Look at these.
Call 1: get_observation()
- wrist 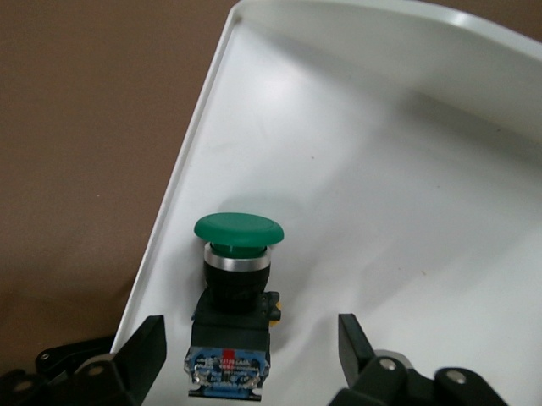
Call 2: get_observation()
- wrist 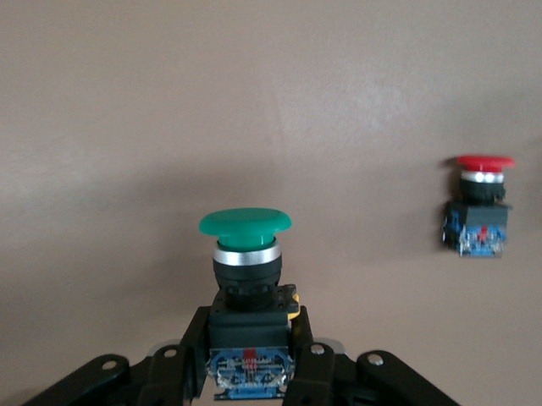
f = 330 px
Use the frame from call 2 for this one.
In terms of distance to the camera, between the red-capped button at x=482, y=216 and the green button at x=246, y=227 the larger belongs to the red-capped button.
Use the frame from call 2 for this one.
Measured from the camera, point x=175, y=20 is 24.5 centimetres away.
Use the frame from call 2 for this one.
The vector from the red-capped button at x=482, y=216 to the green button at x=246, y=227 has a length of 20.4 centimetres.
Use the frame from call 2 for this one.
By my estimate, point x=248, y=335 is 13.3 centimetres from the camera.
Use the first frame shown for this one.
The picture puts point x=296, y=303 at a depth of 23.0 centimetres.
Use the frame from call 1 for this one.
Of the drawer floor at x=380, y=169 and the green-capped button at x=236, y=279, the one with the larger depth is the drawer floor.
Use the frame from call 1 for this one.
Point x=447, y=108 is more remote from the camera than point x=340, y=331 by 6.7 centimetres.
